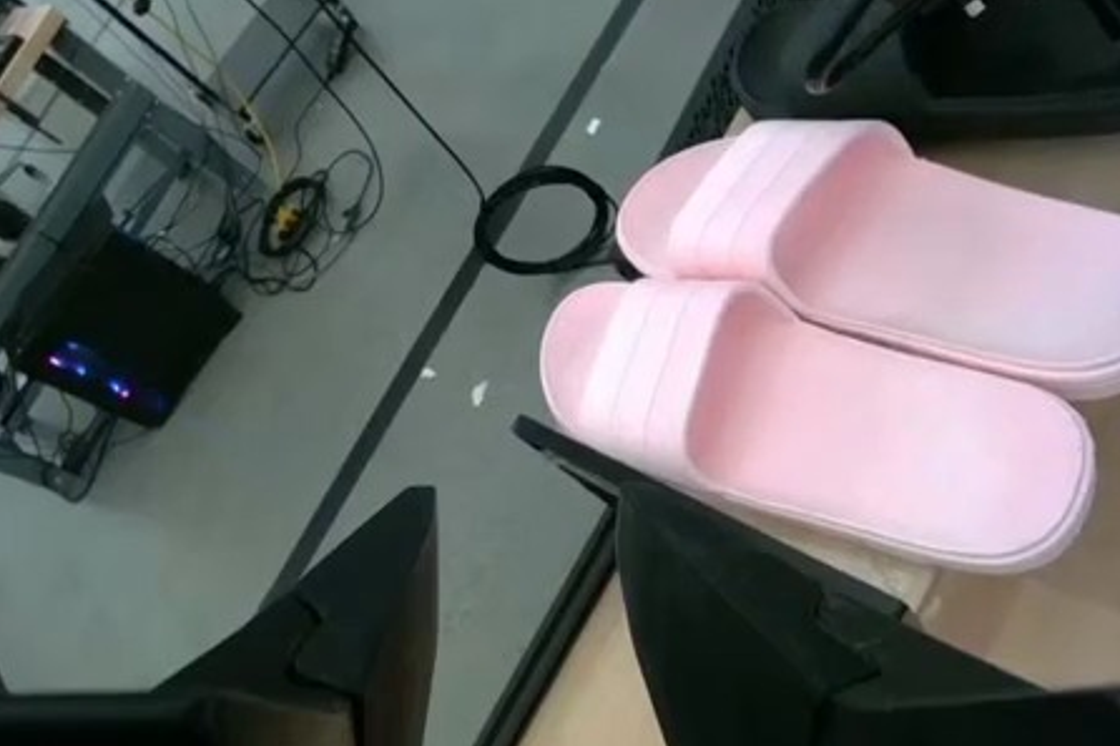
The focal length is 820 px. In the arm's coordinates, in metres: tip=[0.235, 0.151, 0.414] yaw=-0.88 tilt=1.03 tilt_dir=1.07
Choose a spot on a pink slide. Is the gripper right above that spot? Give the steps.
Pink slide: at (995, 277)
Spot straight below the gripper: (845, 743)
Gap right in the picture ≈ 0.100 m
Gap up in the picture ≈ 0.165 m
Picture right, in the arm's axes = (cos(yaw), sin(yaw)) = (cos(-0.88), sin(-0.88)) = (0.637, -0.771)
Picture up, in the arm's axes = (-sin(yaw), cos(yaw)) = (0.771, 0.637)
Move = gap right × picture right + gap up × picture up = 0.100 × (0.637, -0.771) + 0.165 × (0.771, 0.637) = (0.191, 0.028) m
Goal = tip + move = (0.235, 0.151) + (0.191, 0.028) = (0.426, 0.179) m
Length of the move = √(0.191² + 0.028²) = 0.193 m
Lined up (within 0.02 m)? 0.193 ≥ 0.02, so no
